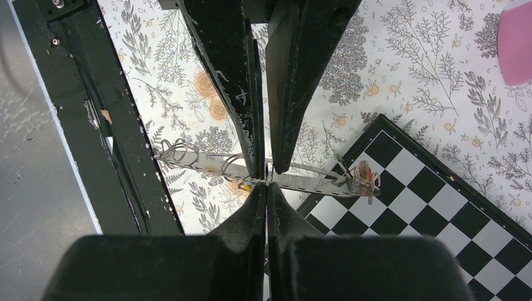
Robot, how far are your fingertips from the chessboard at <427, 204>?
28.9 cm
